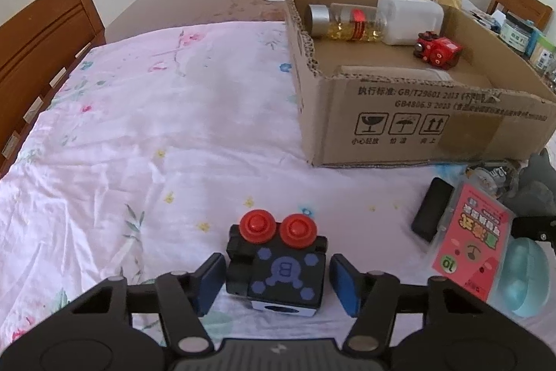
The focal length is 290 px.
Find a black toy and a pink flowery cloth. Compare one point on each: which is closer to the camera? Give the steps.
Black toy: at (278, 262), depth: about 13.3 cm
Pink flowery cloth: at (170, 134), depth: about 21.9 cm
Depths: 13.3 < 21.9
Answer: black toy
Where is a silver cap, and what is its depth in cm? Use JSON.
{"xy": [317, 14], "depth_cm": 26.9}
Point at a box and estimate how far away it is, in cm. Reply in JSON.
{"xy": [362, 113], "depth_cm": 16.3}
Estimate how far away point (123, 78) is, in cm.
27.7
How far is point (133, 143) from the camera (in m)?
0.214
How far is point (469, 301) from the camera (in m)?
0.072
